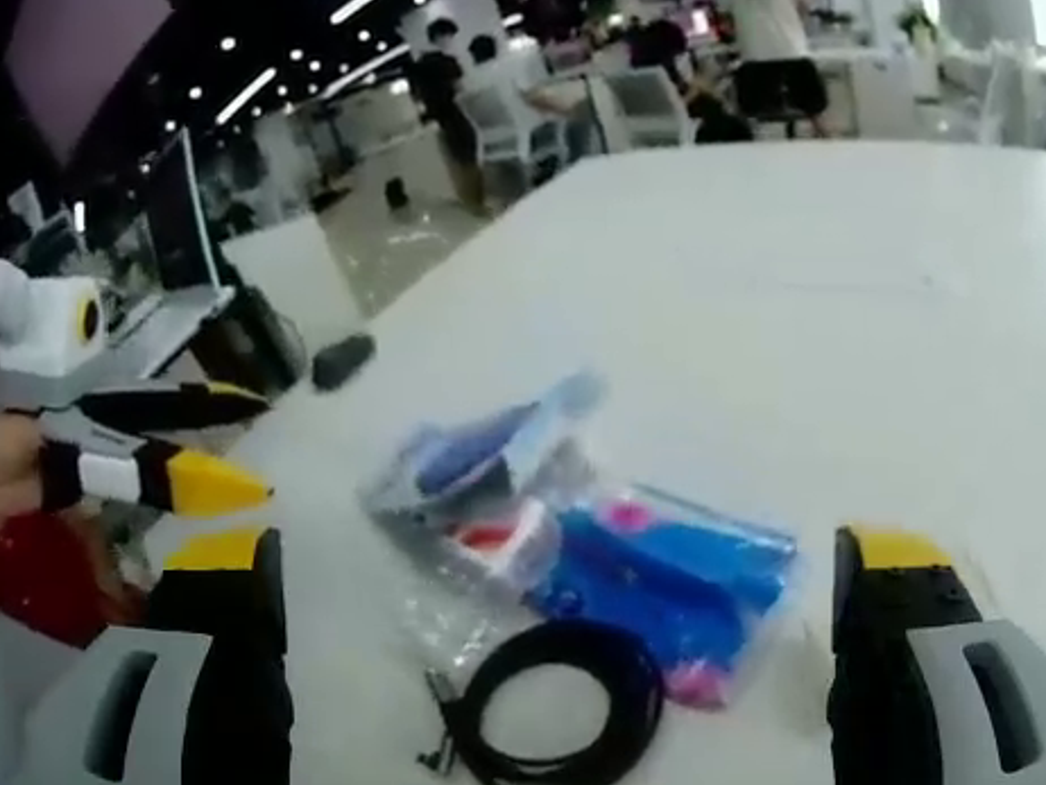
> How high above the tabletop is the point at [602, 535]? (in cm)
3.7
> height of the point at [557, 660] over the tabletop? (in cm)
0.0
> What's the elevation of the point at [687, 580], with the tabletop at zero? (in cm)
2.7
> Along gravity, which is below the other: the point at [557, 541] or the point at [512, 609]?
point at [512, 609]
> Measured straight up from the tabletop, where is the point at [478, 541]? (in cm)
5.2
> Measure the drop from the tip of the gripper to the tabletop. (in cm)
14.4
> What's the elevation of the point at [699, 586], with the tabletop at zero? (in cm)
2.6
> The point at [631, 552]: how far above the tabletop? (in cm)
3.2
